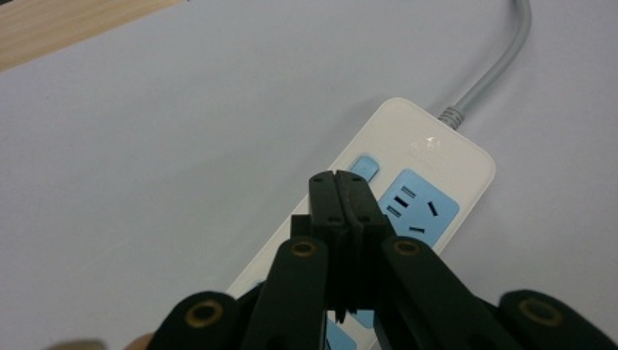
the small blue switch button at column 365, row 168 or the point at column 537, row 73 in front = small blue switch button at column 365, row 168
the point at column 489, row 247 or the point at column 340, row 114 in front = point at column 489, row 247
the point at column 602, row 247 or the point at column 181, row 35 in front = point at column 602, row 247
